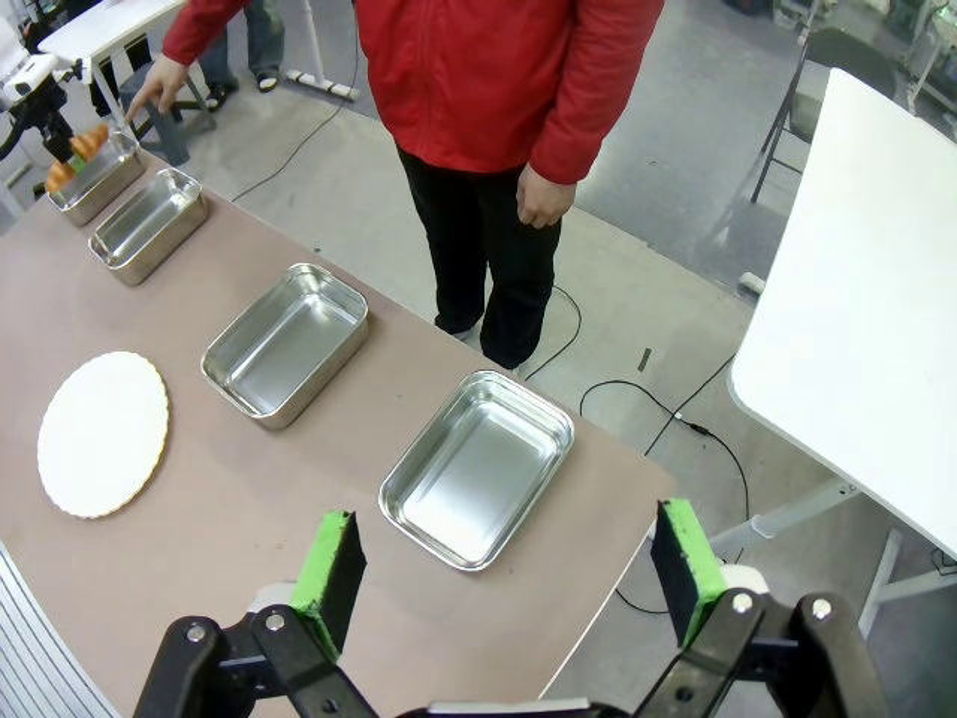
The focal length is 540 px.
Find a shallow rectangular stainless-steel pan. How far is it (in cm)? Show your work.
Pixel: (476, 470)
Opposite edges: (422, 543), (532, 393)
Size in the image = sqrt((532 - 422)**2 + (543 - 393)**2) = 186 px
Actual size ~ 18.9 cm
Distance from the camera = focal length * actual size / size in the image = 540 * 18.9 / 186 = 54.9 cm
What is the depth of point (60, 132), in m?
0.592
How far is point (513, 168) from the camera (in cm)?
85.7
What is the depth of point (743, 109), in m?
2.299
